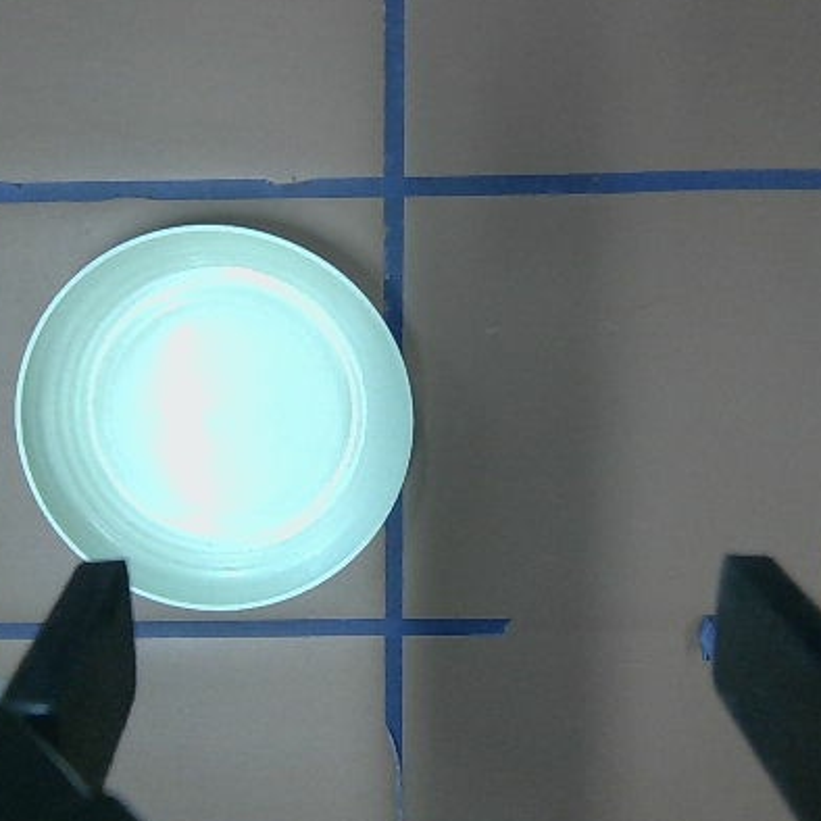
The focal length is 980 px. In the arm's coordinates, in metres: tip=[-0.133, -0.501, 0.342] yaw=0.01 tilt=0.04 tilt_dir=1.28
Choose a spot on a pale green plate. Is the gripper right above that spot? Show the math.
Pale green plate: pixel (215, 415)
Going straight down, the gripper lands at: (383, 320)
Offset right in the image ≈ -0.085 m
Offset up in the image ≈ -0.049 m
Image right, in the arm's axes = (cos(yaw), sin(yaw)) = (cos(0.01), sin(0.01)) = (1.000, 0.010)
Image up, in the arm's axes = (-sin(yaw), cos(yaw)) = (-0.010, 1.000)
Move = offset right × image right + offset up × image up = -0.085 × (1.000, 0.010) + (-0.049) × (-0.010, 1.000) = (-0.085, -0.050) m
New position = tip + move = (-0.133, -0.501) + (-0.085, -0.050) = (-0.218, -0.551) m
Distance to move = √((-0.085)² + (-0.050)²) = 0.099 m
Lined up (within 0.02 m)? 0.099 ≥ 0.02, so no
